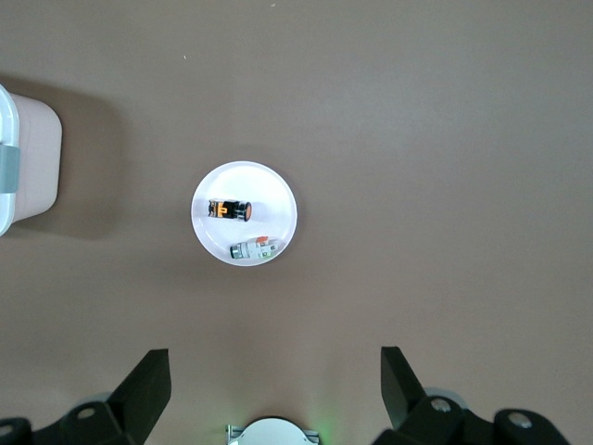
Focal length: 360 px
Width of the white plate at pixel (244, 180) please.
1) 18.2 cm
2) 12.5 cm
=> 1) 18.2 cm
